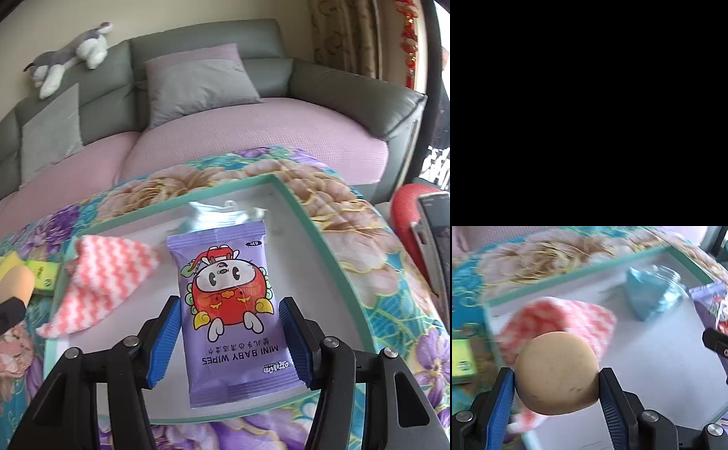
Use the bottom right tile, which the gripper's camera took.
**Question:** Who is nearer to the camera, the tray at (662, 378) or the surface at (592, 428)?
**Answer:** surface at (592, 428)

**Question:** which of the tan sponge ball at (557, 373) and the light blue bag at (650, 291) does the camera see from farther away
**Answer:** light blue bag

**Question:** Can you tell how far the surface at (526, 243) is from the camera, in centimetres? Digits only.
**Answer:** 35.9

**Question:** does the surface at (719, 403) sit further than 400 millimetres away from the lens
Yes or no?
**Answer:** No

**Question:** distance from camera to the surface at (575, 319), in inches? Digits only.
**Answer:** 8.4

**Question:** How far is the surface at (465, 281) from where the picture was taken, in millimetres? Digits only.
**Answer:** 292

